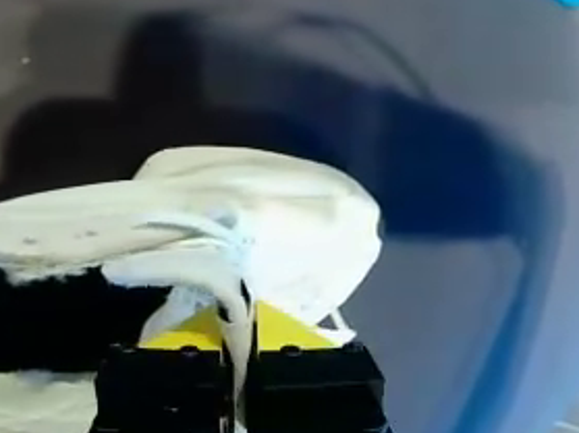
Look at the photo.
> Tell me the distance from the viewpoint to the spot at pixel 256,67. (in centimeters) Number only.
23.8
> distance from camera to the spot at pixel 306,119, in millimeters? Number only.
258
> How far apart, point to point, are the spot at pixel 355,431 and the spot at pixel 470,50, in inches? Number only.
13.9
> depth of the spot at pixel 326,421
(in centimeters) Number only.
7.8
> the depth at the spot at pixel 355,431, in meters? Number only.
0.076
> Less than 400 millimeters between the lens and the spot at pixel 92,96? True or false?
True
